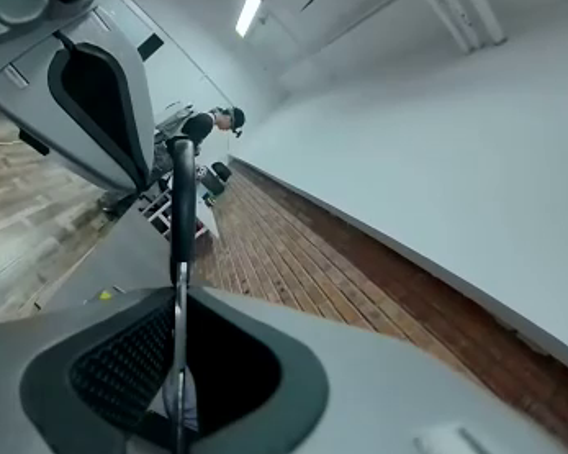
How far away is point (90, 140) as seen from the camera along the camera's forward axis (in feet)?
0.32

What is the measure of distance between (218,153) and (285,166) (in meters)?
2.41

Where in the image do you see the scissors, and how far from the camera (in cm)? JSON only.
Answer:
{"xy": [180, 215], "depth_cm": 10.7}

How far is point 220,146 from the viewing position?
13.601ft

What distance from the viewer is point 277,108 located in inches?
172.27

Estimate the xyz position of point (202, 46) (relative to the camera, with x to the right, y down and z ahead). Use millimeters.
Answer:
(-1271, -3254, 3591)

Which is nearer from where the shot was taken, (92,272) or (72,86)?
(72,86)

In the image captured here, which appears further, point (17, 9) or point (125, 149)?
point (125, 149)

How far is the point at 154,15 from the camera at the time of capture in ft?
9.77

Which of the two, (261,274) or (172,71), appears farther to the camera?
(172,71)

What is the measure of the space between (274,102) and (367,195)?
4039 mm

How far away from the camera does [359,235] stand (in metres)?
1.29

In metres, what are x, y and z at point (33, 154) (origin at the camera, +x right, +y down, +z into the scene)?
(-1.991, -0.508, 1.269)

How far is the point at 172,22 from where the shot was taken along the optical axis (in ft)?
10.43

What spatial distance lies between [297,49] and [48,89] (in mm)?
3950

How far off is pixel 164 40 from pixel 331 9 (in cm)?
305.9

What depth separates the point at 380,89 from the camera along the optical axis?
6.371ft

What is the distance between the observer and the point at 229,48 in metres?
3.82
